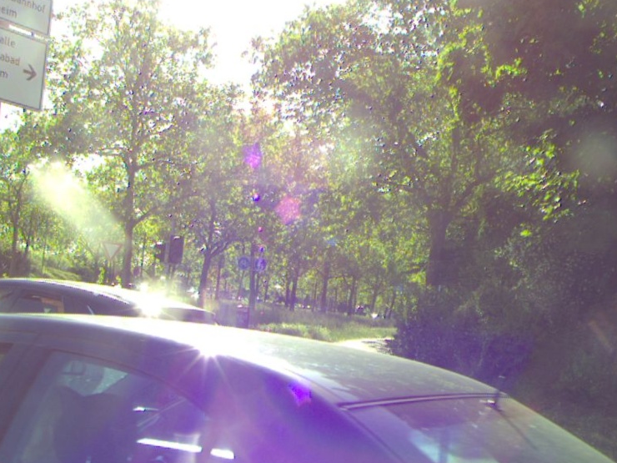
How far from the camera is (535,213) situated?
15444mm

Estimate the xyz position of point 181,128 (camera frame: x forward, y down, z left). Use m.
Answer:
(33.82, -4.00, 5.25)

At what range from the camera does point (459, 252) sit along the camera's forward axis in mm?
34014

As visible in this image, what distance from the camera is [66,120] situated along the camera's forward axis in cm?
3425

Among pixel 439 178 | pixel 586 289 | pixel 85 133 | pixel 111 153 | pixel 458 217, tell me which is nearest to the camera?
pixel 586 289

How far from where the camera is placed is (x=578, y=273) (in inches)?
687

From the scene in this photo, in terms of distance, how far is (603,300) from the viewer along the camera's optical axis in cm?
1711

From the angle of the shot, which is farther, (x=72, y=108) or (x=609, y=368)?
(x=72, y=108)

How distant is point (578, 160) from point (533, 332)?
13.2 feet

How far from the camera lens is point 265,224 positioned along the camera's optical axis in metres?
31.8

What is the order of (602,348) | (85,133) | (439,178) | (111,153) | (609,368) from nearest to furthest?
(609,368)
(602,348)
(439,178)
(85,133)
(111,153)

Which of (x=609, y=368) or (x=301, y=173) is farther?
(x=301, y=173)

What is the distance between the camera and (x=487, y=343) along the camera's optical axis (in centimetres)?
1553

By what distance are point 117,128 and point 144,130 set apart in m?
4.38

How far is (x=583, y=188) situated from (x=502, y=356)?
11.9 ft

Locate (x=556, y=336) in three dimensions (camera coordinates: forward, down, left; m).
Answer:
(15.79, 1.93, -4.68)

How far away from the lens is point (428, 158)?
109 feet

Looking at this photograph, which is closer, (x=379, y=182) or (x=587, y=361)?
(x=587, y=361)

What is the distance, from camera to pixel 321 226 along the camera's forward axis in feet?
101

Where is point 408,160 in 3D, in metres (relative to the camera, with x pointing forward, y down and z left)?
(34.12, -2.71, -3.98)

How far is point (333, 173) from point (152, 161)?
1017 centimetres

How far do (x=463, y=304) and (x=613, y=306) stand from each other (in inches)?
157

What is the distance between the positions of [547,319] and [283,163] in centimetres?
1537
